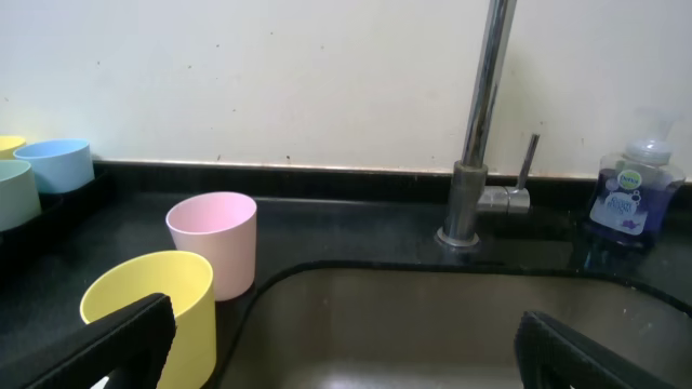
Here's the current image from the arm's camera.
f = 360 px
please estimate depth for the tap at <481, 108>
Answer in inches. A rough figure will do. Approximately 14 inches.
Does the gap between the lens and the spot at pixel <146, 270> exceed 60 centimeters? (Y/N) N
